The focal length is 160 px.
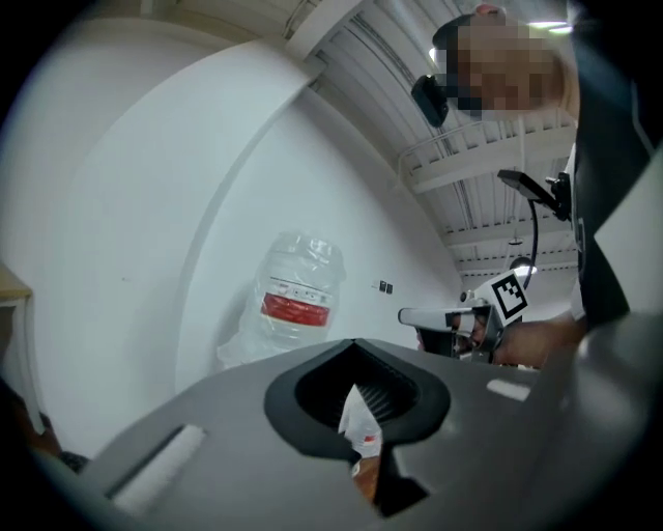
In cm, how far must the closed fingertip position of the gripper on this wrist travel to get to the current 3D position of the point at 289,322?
31.4

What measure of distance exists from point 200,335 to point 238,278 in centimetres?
30.3

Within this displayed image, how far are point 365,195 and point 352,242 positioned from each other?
478 millimetres

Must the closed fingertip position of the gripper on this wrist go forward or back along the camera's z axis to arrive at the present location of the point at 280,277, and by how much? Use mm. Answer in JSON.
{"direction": "forward", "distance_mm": 295}

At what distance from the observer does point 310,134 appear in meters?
0.939

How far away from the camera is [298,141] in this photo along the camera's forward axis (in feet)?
2.875

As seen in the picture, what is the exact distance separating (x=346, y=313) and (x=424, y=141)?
6.775ft

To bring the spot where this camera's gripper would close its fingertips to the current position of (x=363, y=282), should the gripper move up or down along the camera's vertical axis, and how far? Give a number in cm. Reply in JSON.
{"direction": "down", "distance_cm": 10.0}

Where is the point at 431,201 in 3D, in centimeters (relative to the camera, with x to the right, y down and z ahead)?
(167.5, -107.6, 236.3)

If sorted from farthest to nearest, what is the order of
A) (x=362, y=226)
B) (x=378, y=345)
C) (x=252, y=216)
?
(x=362, y=226) > (x=252, y=216) > (x=378, y=345)

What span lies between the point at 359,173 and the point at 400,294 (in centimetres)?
129.4

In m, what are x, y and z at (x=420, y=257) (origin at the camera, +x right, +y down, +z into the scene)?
(1.201, -0.081, 2.048)

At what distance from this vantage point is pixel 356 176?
4.080 feet

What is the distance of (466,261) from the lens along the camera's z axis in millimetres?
4149

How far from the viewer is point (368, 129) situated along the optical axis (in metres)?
1.316

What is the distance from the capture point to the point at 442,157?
4.958 feet

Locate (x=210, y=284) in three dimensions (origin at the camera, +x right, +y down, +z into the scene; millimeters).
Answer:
(-527, 90, 556)

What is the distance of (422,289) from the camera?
2075 millimetres

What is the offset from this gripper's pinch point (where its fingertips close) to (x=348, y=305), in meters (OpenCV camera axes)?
(0.090, 0.253, 1.000)

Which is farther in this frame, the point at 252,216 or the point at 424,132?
the point at 424,132

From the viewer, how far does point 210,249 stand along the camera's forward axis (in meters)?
0.564

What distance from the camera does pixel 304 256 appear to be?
0.435 meters

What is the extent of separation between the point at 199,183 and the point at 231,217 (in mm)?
281

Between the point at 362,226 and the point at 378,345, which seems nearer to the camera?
the point at 378,345

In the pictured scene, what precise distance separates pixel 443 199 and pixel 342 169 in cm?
210.1

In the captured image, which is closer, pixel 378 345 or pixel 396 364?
pixel 396 364

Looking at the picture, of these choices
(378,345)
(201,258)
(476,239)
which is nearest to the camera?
(378,345)
